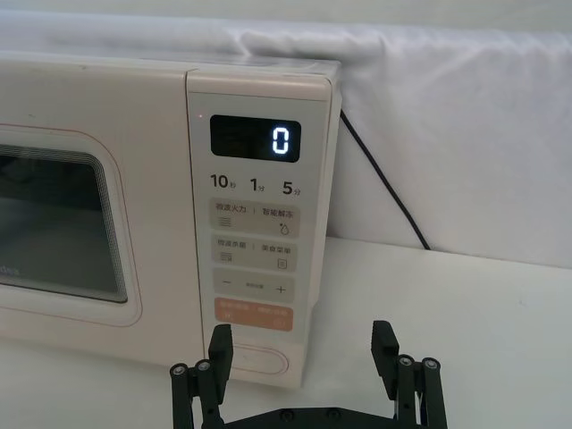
### Please tell me how long the orange rectangular key is.
6.1cm

### Estimate the distance that separates the wide pill-shaped cream button located at (x=259, y=360) and the orange rectangular key located at (x=253, y=316).
4.7cm

### I want to know how far the orange rectangular key is from the camera.
26.8cm

